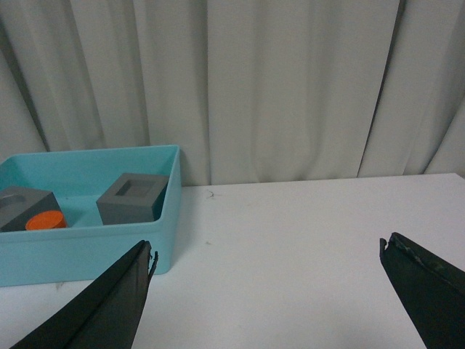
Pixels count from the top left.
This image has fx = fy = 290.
How far away along the pointing direction is the square-recess cube at (133, 200) from the gripper fingertips?
286mm

I need to line up with the box at (76, 252). How far sideways?
214mm to the left

how far do I still have to push forward to be even with the box at (76, 252)
201mm

Sideways distance, fingertips to the square-recess cube at (133, 200)?
160mm to the left

